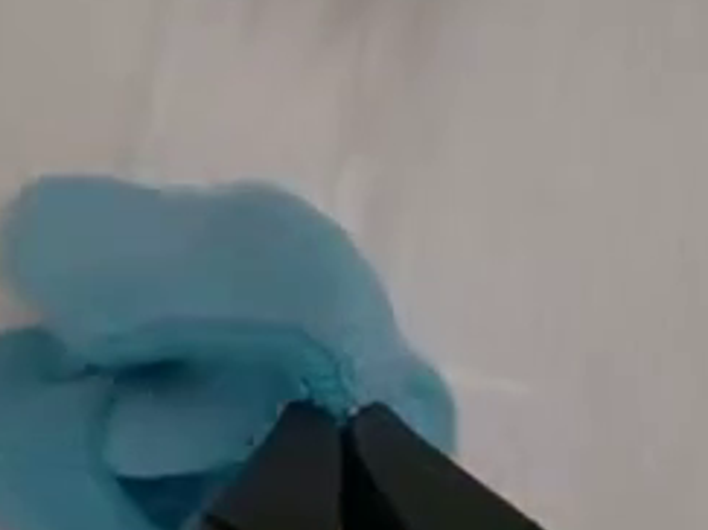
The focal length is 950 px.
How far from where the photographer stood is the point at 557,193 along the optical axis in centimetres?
43.7

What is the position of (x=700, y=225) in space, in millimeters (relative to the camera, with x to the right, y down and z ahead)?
(157, -18, 453)

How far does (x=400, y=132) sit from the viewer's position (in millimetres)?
422

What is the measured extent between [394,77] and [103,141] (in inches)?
5.19

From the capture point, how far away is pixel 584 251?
0.44m

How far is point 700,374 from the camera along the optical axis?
442 mm

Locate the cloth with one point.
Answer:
(167, 374)

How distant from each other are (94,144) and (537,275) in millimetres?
201

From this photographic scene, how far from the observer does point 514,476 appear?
0.41 m

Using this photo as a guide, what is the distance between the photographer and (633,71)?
456mm

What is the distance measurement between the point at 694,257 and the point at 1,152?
0.31m

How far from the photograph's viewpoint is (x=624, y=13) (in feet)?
1.51

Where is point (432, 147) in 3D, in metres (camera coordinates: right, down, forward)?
(0.033, -0.052, 0.425)

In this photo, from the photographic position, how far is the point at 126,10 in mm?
398

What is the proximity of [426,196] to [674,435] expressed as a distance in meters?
0.15
